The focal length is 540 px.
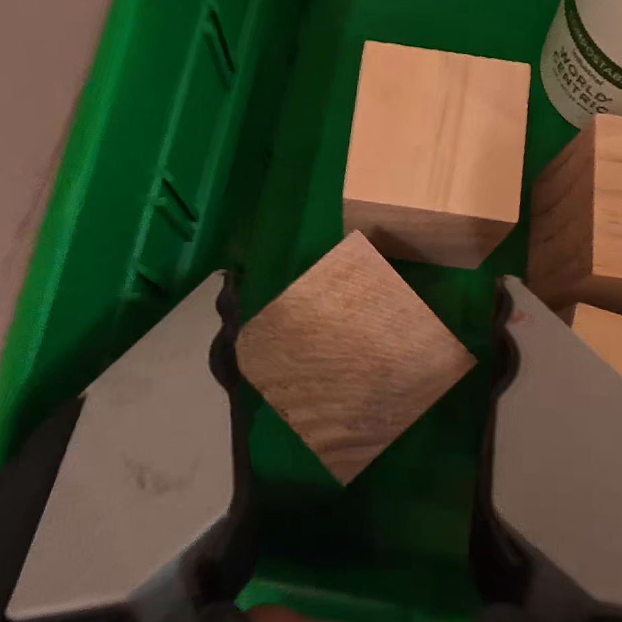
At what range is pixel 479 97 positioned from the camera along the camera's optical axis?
0.518 feet

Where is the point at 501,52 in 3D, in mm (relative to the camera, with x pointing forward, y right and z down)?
(218, 79, -105)

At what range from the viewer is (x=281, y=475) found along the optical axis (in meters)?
0.191

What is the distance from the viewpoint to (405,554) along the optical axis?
0.601 ft

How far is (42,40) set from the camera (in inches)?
9.08

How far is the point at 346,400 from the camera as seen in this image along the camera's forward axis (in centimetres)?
13.6

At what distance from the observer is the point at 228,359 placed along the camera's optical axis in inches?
4.39

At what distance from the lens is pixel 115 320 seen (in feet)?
0.412

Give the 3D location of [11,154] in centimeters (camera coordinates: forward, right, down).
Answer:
(22.2, -11.1, -5.9)

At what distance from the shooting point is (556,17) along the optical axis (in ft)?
0.635

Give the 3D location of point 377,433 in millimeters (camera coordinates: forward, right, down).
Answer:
(134, 18, 31)

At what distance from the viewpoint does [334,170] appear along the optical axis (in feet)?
0.693

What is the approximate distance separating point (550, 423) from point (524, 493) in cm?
1.6
